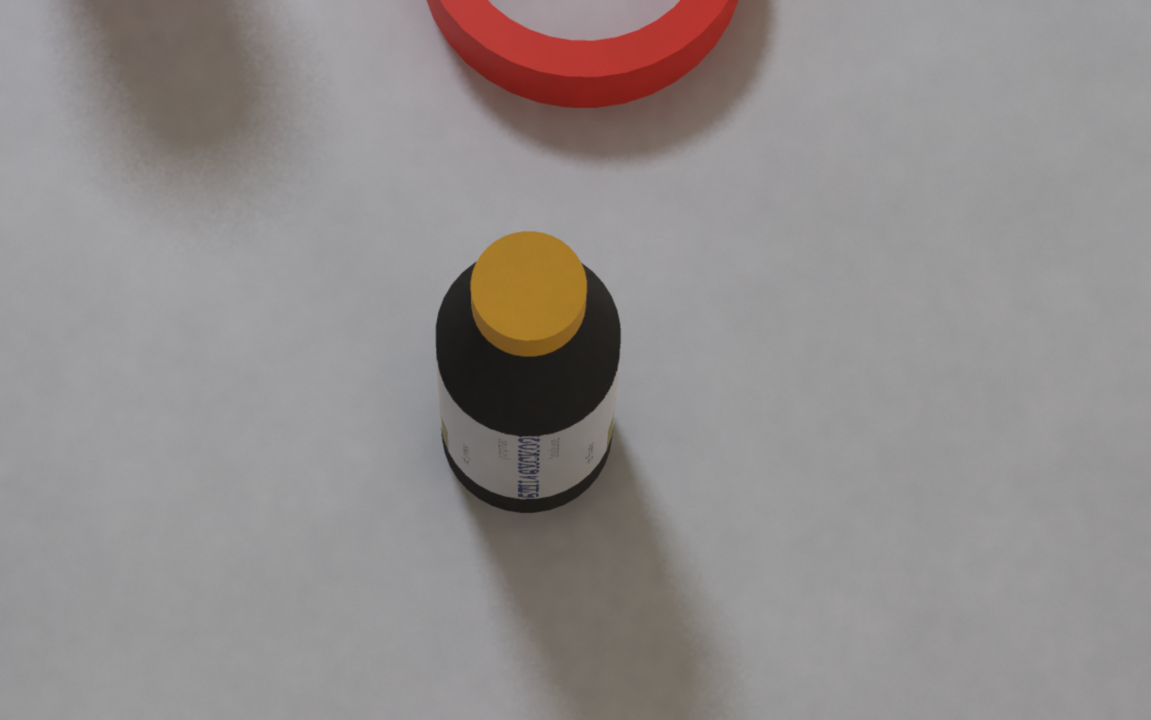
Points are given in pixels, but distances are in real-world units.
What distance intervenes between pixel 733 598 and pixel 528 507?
6.5cm

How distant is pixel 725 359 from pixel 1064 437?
0.102 m

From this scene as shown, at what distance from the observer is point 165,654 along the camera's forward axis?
100.9 centimetres

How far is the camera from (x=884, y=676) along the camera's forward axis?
1010 mm

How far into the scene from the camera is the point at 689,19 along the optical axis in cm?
104.8

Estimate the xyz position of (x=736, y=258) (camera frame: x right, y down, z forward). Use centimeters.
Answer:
(4.8, -3.0, 105.0)

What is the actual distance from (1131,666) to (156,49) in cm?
34.4

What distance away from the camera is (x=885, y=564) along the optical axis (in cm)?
102.1

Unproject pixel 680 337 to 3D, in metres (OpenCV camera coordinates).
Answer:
(0.031, -0.007, 1.042)

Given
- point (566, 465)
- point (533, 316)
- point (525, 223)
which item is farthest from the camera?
point (525, 223)

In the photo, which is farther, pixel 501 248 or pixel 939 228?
pixel 939 228

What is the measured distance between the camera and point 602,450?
3.299ft

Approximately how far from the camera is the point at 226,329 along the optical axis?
1.040m

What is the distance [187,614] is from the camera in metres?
1.013

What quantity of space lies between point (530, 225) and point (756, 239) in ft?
0.222

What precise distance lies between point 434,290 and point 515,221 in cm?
3.2

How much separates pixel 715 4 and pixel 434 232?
0.107 meters

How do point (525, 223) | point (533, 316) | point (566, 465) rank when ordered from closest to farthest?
point (533, 316) → point (566, 465) → point (525, 223)

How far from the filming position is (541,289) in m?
0.911

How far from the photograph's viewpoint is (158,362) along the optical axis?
1.037m

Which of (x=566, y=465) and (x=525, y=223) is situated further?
(x=525, y=223)

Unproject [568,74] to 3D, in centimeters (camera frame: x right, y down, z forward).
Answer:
(-0.2, -8.4, 104.1)
